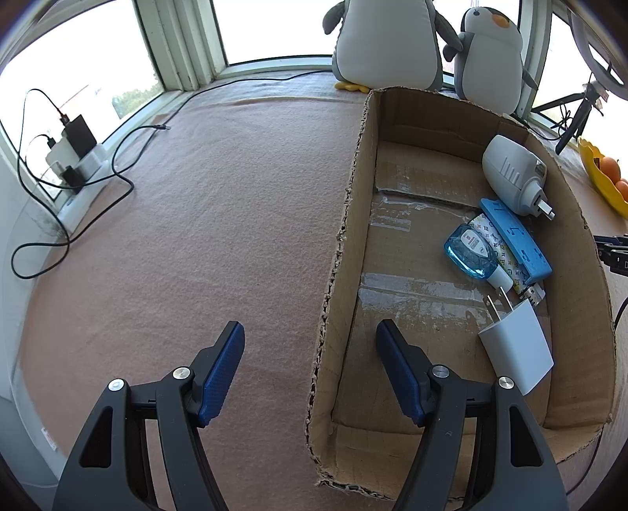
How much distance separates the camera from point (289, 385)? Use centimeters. roughly 11.8 centimeters
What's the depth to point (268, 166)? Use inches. roughly 8.3 inches
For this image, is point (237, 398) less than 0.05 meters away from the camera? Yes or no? no
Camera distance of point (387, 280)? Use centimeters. roughly 14.0 centimeters
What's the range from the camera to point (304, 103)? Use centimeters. roughly 28.1 centimeters
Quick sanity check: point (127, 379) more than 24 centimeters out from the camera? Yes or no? no
